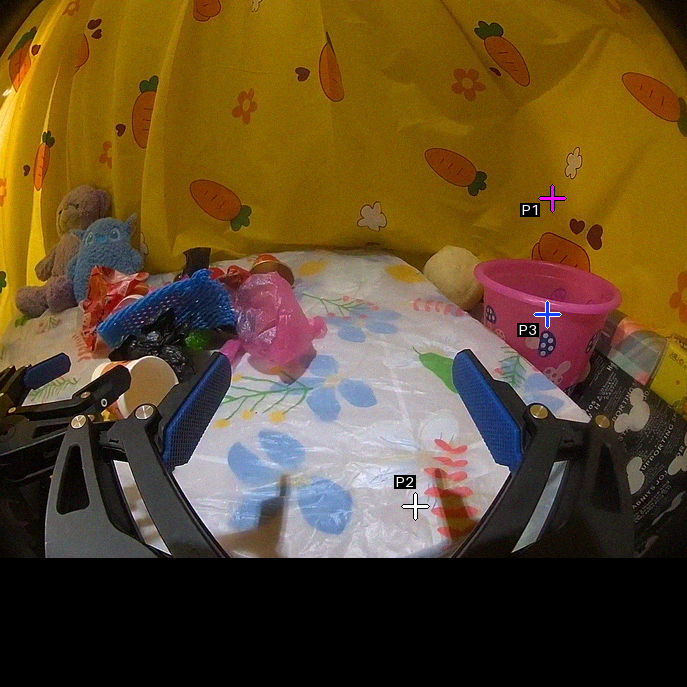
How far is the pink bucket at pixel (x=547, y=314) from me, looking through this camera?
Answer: roughly 23.2 cm
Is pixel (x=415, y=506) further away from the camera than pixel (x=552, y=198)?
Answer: no
